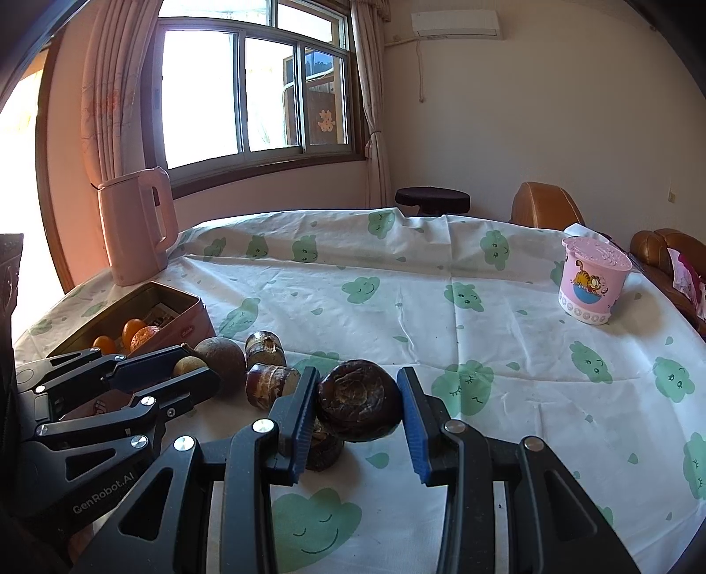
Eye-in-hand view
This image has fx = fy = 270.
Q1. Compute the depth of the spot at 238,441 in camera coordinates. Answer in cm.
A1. 6.8 cm, roughly.

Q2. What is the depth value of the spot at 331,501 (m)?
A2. I'd estimate 0.124 m.

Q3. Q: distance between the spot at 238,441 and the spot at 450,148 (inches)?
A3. Approximately 99.7 in.

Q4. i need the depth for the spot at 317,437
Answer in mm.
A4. Around 143 mm.

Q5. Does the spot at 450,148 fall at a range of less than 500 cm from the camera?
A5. Yep.

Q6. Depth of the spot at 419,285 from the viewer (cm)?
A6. Roughly 33.2 cm from the viewpoint.

